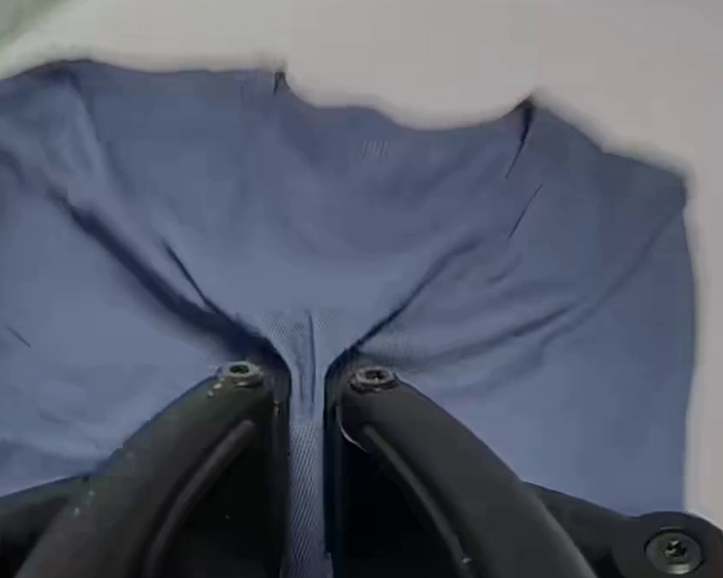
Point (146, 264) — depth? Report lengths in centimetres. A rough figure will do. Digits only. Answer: 19
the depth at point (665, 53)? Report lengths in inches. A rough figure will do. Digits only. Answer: 13
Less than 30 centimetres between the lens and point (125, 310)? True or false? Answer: True
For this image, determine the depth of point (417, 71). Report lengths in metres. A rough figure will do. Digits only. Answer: 0.29
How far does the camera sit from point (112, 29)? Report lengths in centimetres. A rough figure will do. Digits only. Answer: 30
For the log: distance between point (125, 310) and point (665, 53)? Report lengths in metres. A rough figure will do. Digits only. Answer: 0.42
